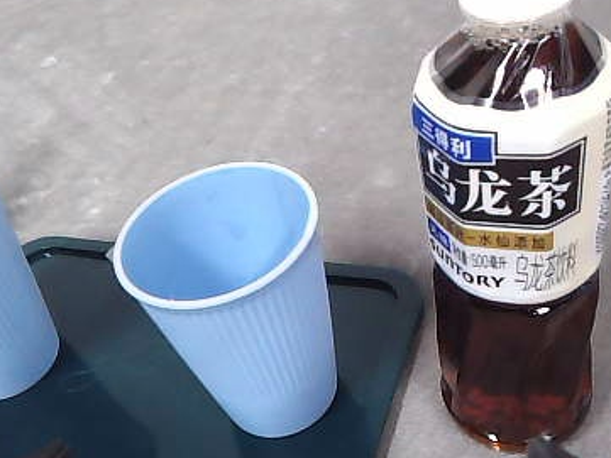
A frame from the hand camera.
- Which is further off, the surface at (180, 426) or the surface at (246, 149)?
[1] the surface at (180, 426)
[2] the surface at (246, 149)
- 2
- depth from camera for the surface at (242, 208)
[1] 72.0 cm
[2] 33.1 cm
[3] 15.3 cm
[4] 156.3 cm
- 2
- Which one is farther, camera-wise: the surface at (43, 345) or the surface at (232, 191)?
[1] the surface at (43, 345)
[2] the surface at (232, 191)
- 1
- Where along the depth axis is the surface at (298, 269), counting from the camera?
[1] 27.8 cm
[2] 6.6 cm
[3] 13.5 cm
- 1
- Depth of the surface at (143, 227) from the viewer?
[1] 19.7 cm
[2] 31.2 cm
- 2
